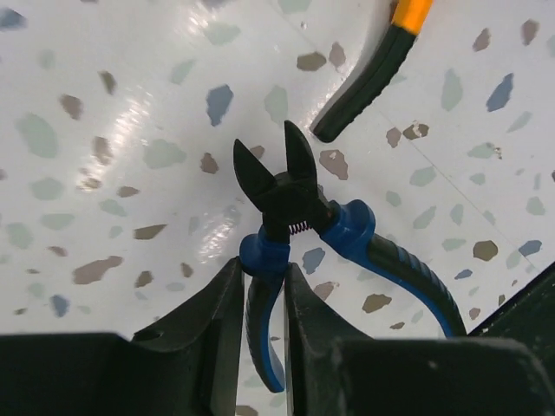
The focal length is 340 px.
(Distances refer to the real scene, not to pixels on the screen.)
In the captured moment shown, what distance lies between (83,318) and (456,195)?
0.233 metres

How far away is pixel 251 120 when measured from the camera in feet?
0.546

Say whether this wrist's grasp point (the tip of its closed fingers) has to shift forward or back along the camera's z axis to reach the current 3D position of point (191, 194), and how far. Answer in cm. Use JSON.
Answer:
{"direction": "forward", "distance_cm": 3.0}

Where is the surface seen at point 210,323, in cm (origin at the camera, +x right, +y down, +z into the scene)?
(-1.7, 2.7, 8.0)

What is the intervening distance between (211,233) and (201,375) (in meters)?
0.124

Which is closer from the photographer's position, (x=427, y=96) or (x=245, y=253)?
(x=245, y=253)

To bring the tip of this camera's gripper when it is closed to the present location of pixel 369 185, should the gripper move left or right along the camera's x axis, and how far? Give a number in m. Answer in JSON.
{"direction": "right", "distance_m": 0.056}

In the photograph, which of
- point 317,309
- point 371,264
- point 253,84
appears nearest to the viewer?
point 317,309

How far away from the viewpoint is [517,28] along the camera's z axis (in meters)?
0.164

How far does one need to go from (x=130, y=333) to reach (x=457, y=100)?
23.2cm

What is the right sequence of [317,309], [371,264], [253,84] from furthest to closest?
[253,84] → [371,264] → [317,309]

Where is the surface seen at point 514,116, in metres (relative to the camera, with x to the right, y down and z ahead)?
(0.126, -0.051, 0.182)

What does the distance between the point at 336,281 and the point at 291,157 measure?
108 mm

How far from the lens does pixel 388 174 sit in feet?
0.614

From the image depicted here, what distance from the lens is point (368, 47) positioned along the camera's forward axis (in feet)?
0.522

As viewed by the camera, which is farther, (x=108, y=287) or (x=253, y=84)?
(x=108, y=287)

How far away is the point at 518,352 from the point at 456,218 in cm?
19.1

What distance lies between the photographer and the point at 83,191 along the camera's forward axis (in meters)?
0.170

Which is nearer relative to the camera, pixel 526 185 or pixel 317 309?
pixel 317 309

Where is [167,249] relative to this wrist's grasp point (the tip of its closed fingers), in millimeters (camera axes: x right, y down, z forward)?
(-56, -3, 40)

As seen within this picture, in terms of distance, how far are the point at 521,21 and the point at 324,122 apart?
108 mm

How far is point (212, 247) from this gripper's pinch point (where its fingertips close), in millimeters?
54

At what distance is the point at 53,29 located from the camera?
0.141 meters

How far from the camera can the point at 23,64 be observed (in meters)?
0.145

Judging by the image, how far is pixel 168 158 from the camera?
0.169 metres

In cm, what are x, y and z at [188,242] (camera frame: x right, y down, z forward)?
(-5.3, 1.8, 18.9)

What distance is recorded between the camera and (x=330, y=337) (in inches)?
2.74
